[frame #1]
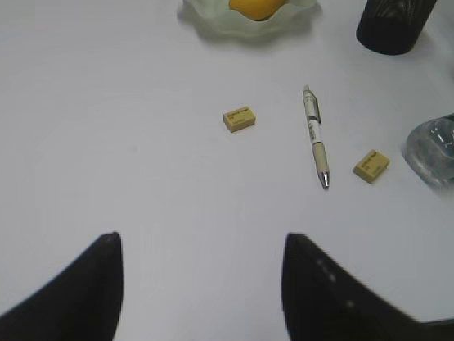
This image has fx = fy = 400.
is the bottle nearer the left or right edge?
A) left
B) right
B)

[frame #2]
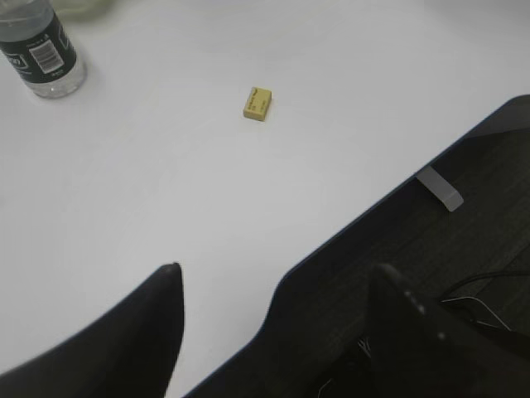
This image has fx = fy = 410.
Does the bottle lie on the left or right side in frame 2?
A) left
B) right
A)

